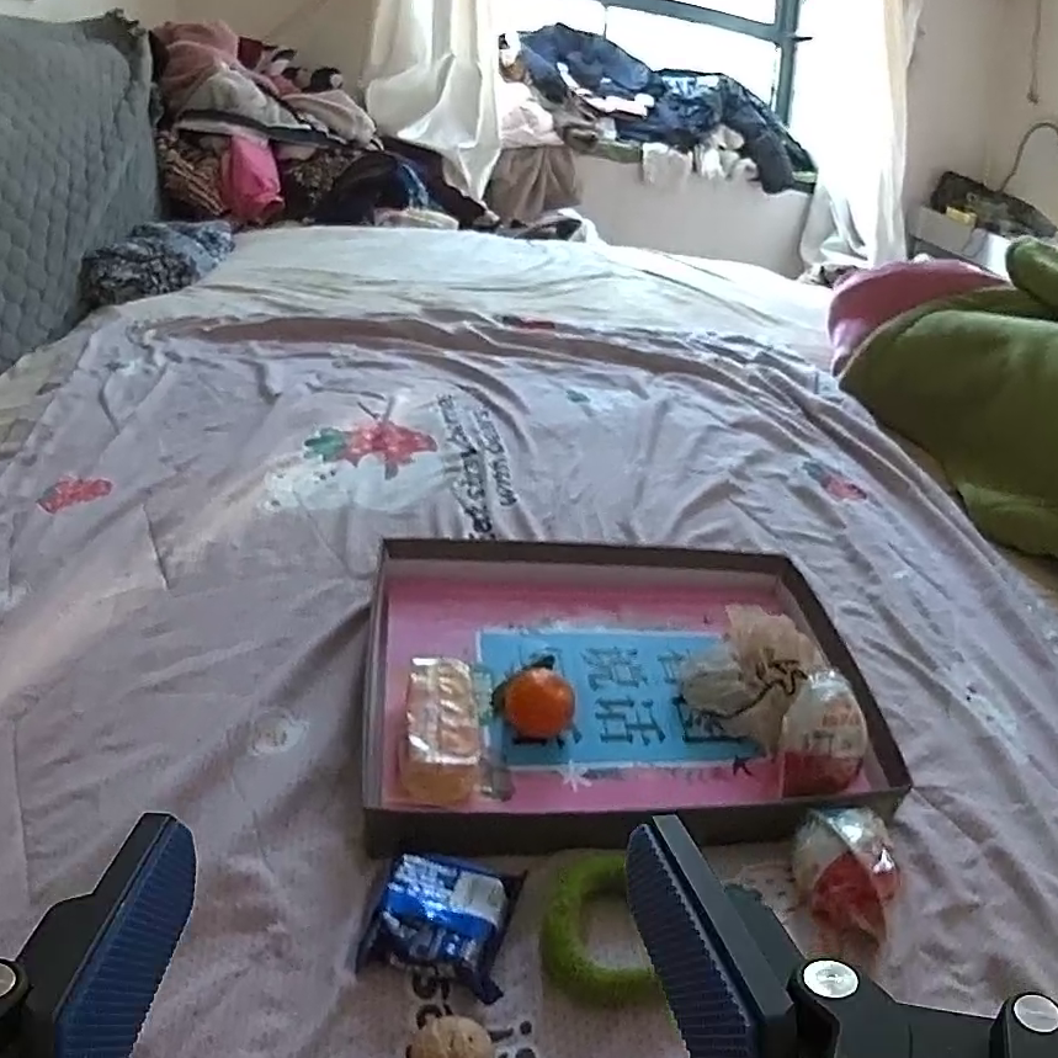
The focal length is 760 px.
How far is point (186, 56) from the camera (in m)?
1.480
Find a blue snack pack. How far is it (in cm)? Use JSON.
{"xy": [434, 913], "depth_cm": 30.9}
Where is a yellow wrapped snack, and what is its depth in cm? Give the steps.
Position in the image: (440, 728)
Endpoints: (404, 732), (483, 732)
Apparent size = 483 - 404 = 79 px
True size ≈ 4.1 cm
Distance from the camera = focal length · true size / apparent size = 760 · 4.1 / 79 = 39.4 cm
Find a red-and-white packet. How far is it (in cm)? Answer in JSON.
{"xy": [828, 734], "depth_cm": 35.1}
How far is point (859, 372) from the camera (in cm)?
79.6
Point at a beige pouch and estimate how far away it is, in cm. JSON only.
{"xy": [751, 673], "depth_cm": 42.9}
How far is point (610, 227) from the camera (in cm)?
253.3
